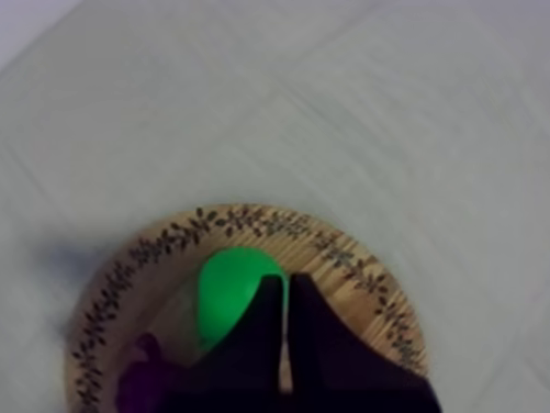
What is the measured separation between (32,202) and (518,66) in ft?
1.901

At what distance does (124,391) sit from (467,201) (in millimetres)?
369

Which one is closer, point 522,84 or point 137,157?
point 137,157

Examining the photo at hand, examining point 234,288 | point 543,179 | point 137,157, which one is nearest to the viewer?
point 234,288

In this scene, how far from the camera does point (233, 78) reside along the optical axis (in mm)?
403

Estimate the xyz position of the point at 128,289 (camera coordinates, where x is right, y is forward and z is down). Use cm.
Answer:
(-12.4, 34.3, 7.0)

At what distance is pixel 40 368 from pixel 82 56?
30.6cm

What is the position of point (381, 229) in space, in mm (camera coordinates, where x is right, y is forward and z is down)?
(100, 393, 21)

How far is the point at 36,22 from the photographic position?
369 millimetres

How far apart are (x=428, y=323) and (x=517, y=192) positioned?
7.20 inches

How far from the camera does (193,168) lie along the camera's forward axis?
0.381m

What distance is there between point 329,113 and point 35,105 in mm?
296

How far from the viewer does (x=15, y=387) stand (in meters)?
0.316

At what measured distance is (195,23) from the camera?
0.407 meters

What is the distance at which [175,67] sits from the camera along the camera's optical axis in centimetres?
39.5

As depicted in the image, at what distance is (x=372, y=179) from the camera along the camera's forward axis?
0.404m

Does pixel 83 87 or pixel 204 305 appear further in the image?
pixel 83 87

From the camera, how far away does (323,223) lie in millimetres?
379

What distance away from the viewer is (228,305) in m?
0.305

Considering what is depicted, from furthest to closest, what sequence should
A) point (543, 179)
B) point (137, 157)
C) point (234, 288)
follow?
point (543, 179) → point (137, 157) → point (234, 288)

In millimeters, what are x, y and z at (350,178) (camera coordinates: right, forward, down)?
(72, 401, -27)

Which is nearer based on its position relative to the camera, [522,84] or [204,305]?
[204,305]

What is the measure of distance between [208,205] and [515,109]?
375 mm
